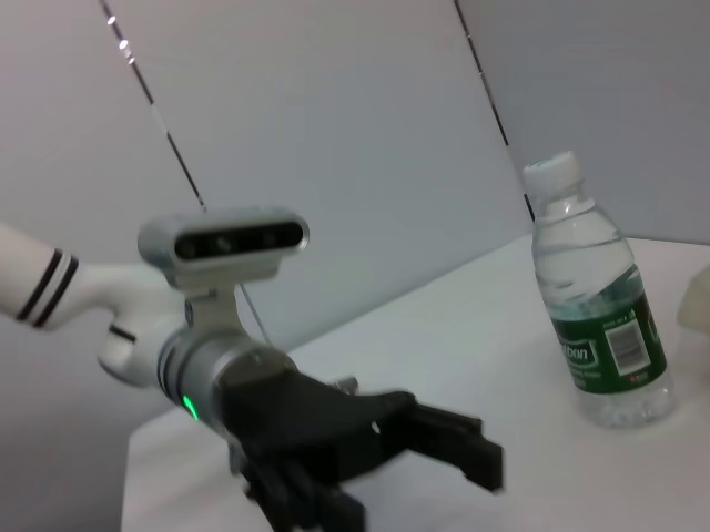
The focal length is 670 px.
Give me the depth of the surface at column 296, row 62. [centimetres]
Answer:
81.5 centimetres
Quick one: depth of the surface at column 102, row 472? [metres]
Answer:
0.820 metres
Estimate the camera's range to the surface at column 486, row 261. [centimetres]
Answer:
89.7 centimetres
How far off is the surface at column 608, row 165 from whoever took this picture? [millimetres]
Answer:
741 millimetres
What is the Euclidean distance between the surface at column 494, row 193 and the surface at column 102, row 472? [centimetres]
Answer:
61.3 centimetres
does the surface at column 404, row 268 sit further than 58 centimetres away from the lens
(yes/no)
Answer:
yes
